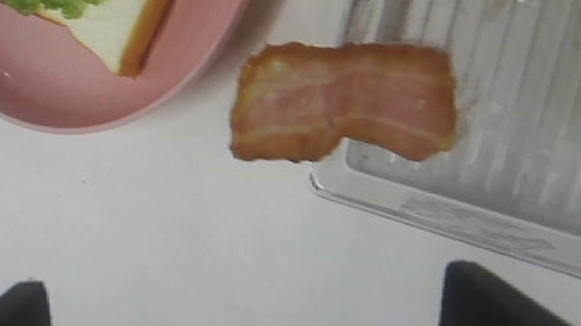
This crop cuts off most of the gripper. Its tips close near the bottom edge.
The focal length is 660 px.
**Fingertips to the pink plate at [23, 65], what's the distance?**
27.5 cm

